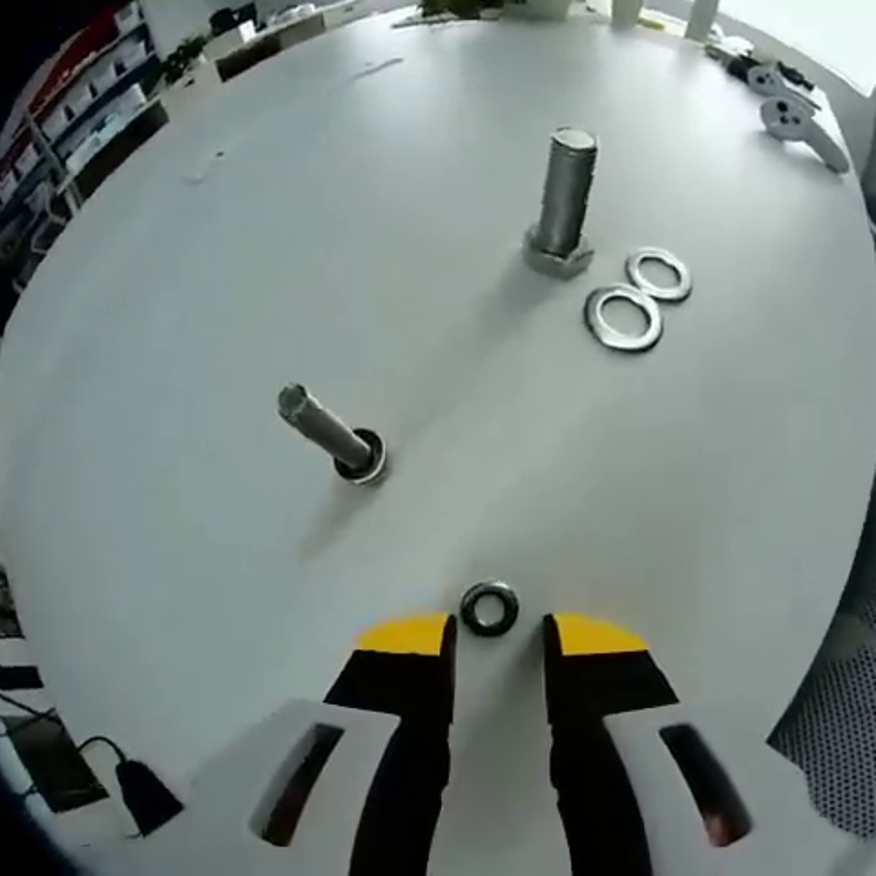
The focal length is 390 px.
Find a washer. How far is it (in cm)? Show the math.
Pixel: (488, 610)
Edge pixels: (460, 608), (519, 608)
Apparent span = 519 − 460 = 59 px
Actual span ≈ 2.0 cm
Distance = focal length × actual span ÷ apparent span = 390 × 2.0 ÷ 59 = 13.2 cm
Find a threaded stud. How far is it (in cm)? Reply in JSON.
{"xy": [325, 431], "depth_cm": 9.6}
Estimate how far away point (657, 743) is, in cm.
4.7
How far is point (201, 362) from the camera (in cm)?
15.6
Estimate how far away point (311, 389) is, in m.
0.149
